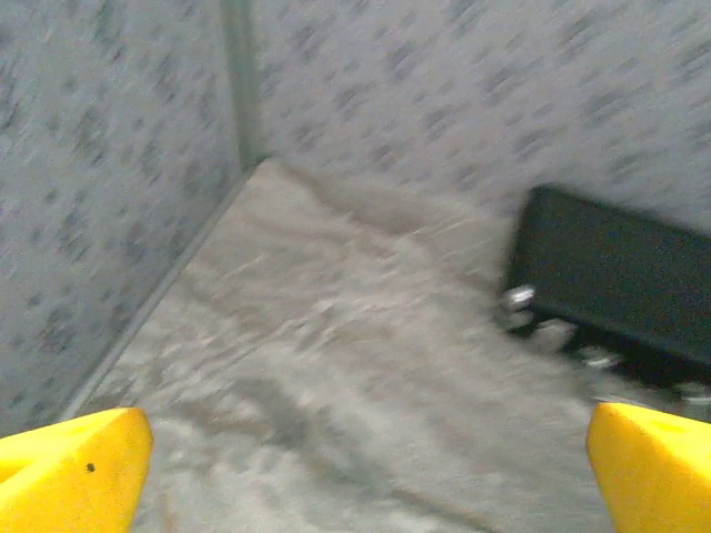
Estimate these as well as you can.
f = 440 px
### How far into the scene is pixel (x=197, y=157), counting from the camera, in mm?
537 mm

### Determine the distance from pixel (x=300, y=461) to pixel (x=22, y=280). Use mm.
265 mm

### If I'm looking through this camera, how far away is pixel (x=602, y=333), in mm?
411 mm

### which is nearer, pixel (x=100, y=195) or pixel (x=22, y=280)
Pixel (x=22, y=280)

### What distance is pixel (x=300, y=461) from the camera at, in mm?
364 mm

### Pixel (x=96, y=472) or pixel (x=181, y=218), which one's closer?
Pixel (x=96, y=472)

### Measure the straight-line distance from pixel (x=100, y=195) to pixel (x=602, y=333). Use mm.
486 mm

